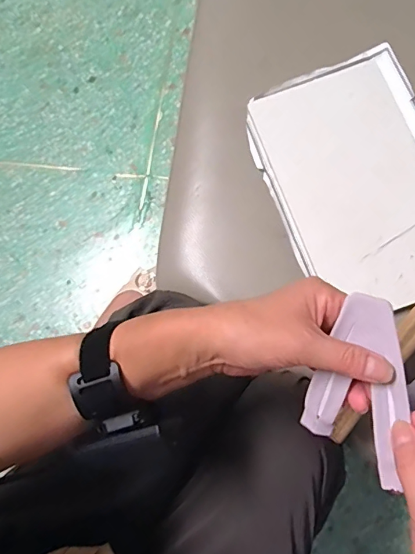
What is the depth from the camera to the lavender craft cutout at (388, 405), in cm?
30.5
